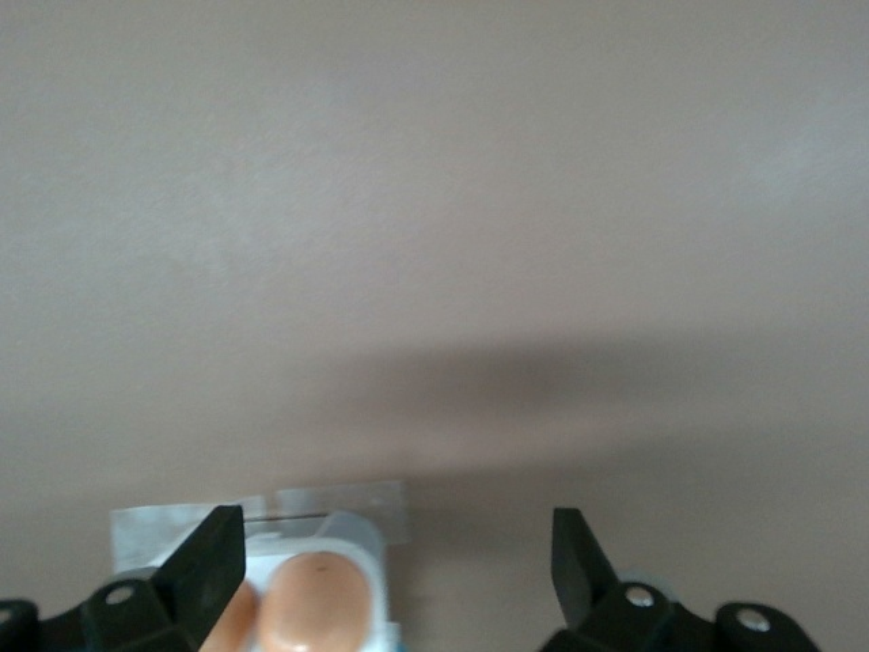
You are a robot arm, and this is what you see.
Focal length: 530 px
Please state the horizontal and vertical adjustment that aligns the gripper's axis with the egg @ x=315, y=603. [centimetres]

Left: 3.4 cm, down: 4.4 cm

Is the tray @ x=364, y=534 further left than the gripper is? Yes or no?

Yes

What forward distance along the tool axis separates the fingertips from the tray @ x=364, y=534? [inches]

2.4 in

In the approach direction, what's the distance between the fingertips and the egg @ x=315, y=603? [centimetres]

2.3 cm

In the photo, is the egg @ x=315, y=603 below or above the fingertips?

Below

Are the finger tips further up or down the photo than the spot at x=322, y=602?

Up

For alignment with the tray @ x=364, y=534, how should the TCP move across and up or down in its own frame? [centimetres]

Left: 2.0 cm, down: 3.7 cm

